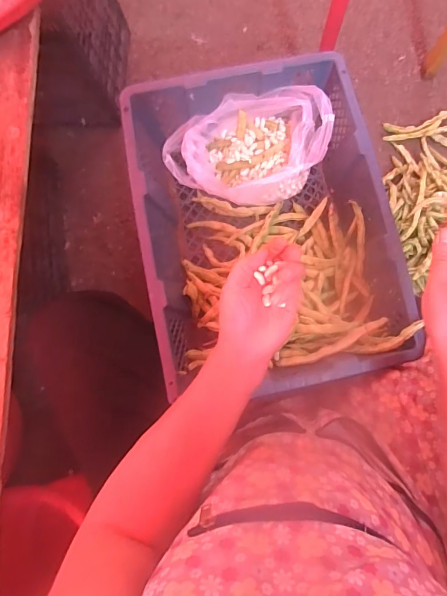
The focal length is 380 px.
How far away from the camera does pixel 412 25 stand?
0.976m

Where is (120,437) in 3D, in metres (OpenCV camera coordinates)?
(-0.124, 0.169, 0.505)

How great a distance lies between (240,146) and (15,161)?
34.1cm

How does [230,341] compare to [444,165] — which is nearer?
[230,341]

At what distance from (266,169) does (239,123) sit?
0.091 m

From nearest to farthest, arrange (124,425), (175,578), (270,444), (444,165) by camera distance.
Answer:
(175,578), (270,444), (124,425), (444,165)

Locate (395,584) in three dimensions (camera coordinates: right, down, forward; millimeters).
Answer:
(116, 188, 261)

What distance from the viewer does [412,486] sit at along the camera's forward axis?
42.8 centimetres

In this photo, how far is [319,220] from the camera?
0.640m

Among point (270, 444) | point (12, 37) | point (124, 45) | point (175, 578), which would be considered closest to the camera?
point (175, 578)

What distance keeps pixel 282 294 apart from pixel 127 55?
100.2 cm

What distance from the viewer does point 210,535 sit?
311mm

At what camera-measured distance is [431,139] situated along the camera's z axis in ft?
3.045

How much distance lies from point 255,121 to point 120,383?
18.41 inches

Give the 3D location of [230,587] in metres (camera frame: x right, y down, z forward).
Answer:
(0.007, 0.184, 0.264)

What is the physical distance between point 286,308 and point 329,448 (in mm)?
181

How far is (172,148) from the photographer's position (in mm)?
650

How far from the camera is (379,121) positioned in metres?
0.938

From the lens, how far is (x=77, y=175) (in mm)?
1028

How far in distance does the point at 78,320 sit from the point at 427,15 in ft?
4.050

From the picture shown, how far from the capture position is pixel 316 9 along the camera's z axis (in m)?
0.980

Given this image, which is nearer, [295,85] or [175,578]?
[175,578]

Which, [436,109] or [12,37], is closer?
[12,37]
